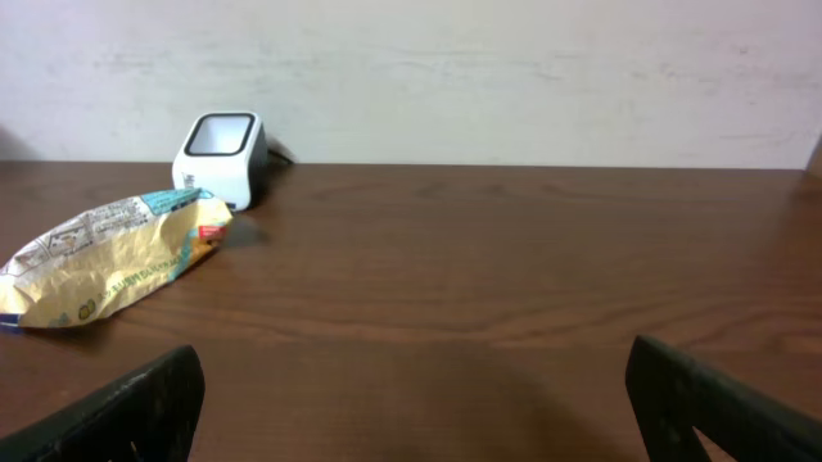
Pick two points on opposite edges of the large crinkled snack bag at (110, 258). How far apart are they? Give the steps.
Physical size ≈ 8.1 cm
Endpoints: (87, 212), (132, 302)
Size in the image = √((132 − 87)² + (302 − 212)²) = 101 px
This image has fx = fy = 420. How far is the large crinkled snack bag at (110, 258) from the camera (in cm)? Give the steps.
Distance from the camera = focal length × physical size / size in the image = 420 × 8.1 / 101 = 33.7 cm
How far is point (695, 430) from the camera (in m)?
0.076
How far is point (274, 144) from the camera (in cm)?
60.1
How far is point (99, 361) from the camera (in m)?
0.304
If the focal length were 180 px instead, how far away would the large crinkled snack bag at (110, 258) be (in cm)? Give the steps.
Distance from the camera = focal length × physical size / size in the image = 180 × 8.1 / 101 = 14.4 cm
